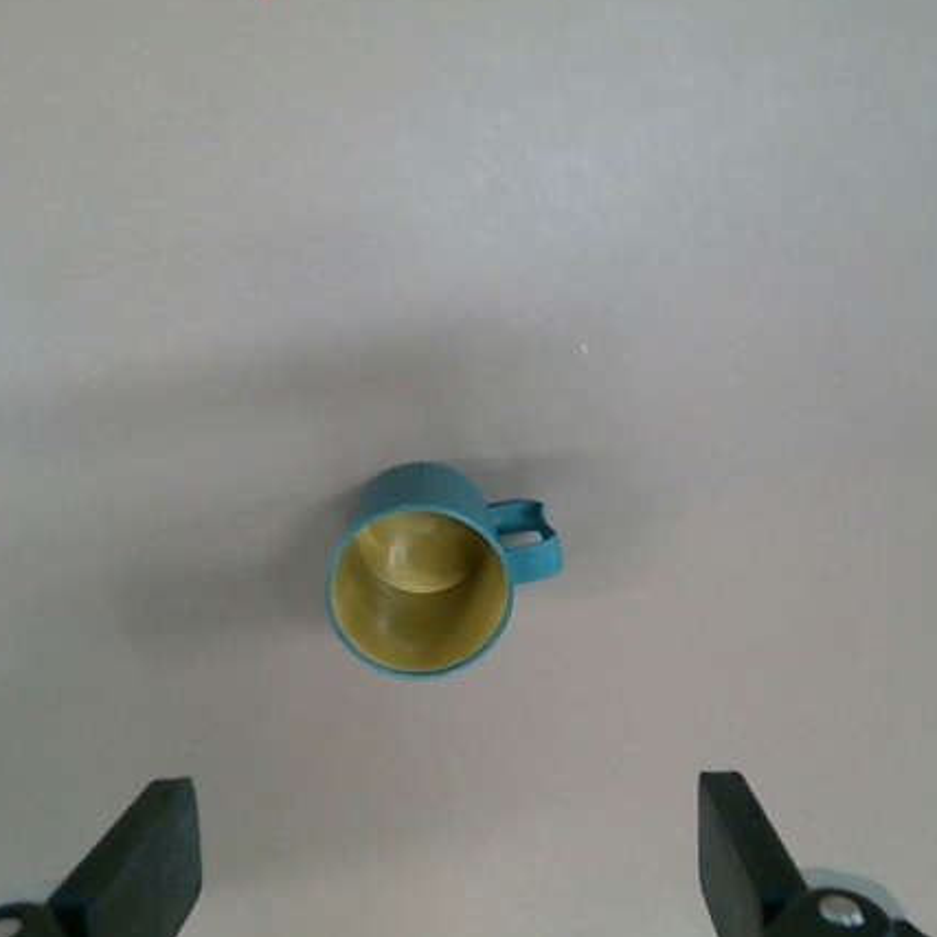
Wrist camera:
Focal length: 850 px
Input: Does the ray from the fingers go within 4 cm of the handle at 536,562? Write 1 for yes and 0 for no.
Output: 1
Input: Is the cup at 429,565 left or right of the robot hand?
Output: left
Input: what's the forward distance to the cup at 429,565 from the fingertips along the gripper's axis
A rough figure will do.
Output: 30 cm
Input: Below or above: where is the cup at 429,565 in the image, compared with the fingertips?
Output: above
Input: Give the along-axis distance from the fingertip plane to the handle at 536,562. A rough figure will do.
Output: 25 cm
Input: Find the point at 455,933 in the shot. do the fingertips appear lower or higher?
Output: higher
